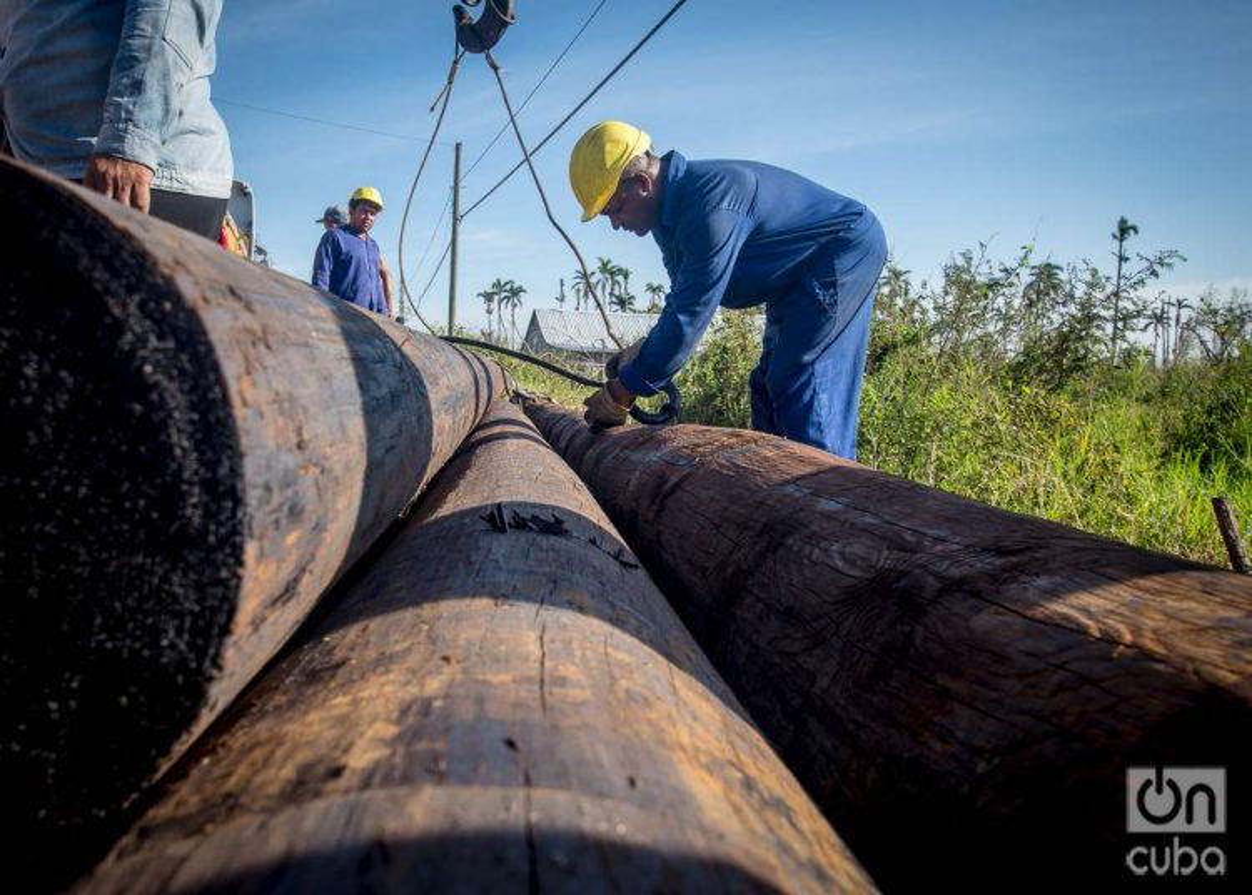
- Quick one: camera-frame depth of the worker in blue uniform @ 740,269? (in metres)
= 2.22
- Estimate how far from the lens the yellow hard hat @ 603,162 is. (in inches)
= 86
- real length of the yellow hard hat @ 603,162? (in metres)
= 0.28
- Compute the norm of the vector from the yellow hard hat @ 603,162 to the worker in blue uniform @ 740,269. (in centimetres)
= 45
